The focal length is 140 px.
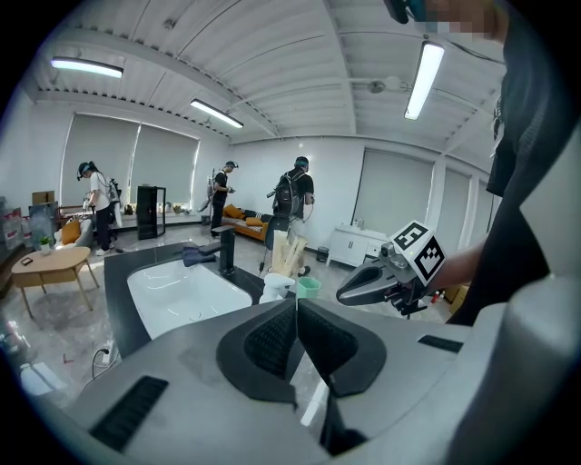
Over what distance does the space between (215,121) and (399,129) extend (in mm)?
4309

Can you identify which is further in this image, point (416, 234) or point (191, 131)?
point (191, 131)

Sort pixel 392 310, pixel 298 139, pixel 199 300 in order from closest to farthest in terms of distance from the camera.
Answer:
pixel 199 300 < pixel 392 310 < pixel 298 139

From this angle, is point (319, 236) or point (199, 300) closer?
point (199, 300)

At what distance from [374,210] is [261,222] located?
2540 mm

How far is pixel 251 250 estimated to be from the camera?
103.52 inches

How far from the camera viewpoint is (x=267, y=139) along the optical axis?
340.2 cm

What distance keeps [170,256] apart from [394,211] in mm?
3282

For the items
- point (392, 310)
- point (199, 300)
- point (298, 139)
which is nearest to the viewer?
point (199, 300)

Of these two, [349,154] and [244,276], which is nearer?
[244,276]

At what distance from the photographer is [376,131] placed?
2.16m

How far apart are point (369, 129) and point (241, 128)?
129.35 inches

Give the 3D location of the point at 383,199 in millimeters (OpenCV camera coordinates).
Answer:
(1875, -667, 2456)

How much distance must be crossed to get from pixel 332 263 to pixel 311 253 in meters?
0.54

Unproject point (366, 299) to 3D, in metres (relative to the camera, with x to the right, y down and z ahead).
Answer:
(0.125, 0.113, 0.200)

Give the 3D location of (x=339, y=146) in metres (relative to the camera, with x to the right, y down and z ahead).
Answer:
(1.055, -1.869, 2.626)

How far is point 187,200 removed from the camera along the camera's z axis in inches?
136.28

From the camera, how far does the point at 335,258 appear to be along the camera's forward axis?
8.204ft

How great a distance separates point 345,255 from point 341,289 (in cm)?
237.8

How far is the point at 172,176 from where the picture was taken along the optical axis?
2.88 metres

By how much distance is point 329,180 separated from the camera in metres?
2.80

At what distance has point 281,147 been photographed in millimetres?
3223

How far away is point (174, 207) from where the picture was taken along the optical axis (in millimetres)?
3156
